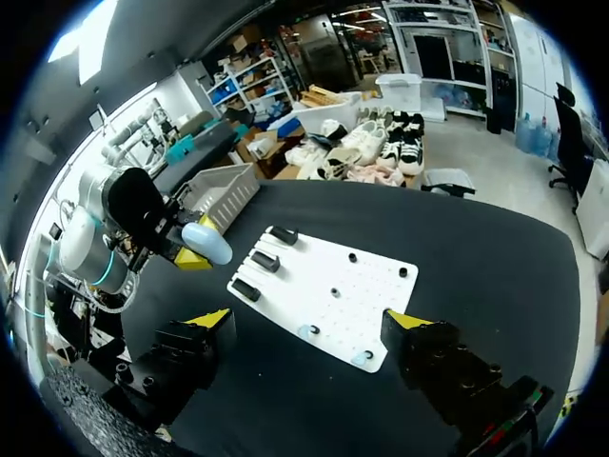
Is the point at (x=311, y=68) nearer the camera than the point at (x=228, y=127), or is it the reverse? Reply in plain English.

It's the point at (x=228, y=127).

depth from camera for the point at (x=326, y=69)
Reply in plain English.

Roughly 9.7 ft.

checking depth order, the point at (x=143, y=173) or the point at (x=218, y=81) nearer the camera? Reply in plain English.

Closer: the point at (x=143, y=173)

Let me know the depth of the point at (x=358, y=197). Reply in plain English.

Roughly 1.3 ft from the viewpoint.

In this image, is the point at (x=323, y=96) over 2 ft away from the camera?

yes

